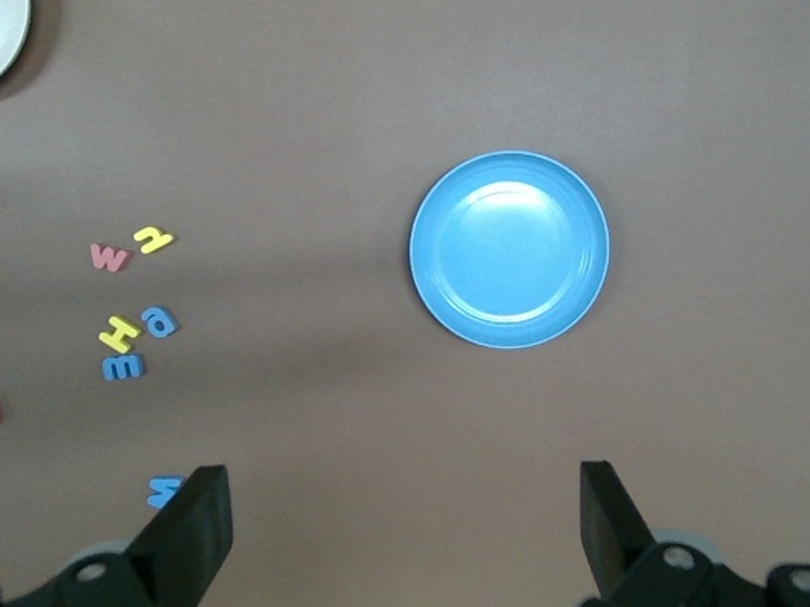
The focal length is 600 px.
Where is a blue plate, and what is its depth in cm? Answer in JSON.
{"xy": [510, 241], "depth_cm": 60.4}
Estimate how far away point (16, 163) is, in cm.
58.7
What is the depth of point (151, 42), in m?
0.576
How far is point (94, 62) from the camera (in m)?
0.577
